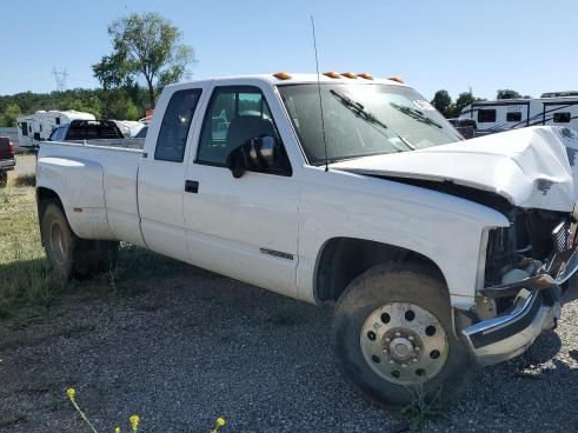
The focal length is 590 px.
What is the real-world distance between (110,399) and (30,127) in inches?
1378

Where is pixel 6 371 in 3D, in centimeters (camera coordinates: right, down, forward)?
(-201, 110, 428)

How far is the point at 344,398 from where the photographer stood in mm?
3690

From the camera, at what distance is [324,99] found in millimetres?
4263

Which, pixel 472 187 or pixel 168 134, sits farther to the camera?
pixel 168 134

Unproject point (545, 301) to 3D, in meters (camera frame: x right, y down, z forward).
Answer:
(1.39, 0.46, 3.12)

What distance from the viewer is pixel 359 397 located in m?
3.67

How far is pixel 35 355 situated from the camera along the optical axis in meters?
4.53

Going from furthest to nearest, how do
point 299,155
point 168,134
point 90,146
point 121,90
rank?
point 121,90, point 90,146, point 168,134, point 299,155

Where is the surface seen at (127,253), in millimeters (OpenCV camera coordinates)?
(-2038, 470, 7560)

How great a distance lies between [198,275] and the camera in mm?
6498

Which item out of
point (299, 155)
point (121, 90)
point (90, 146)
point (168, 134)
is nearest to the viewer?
point (299, 155)

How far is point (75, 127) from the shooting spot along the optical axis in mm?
13238

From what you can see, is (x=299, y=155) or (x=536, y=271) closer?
(x=536, y=271)

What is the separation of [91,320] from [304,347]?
2.00 m

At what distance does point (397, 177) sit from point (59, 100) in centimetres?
8053

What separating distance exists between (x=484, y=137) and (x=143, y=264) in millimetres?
4318

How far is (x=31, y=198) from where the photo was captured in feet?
46.7

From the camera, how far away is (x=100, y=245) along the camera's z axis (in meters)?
6.24

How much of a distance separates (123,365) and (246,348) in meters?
0.90

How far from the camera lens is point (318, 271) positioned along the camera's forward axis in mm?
3748

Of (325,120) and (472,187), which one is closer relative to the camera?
(472,187)

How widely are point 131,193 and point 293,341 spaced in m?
1.93
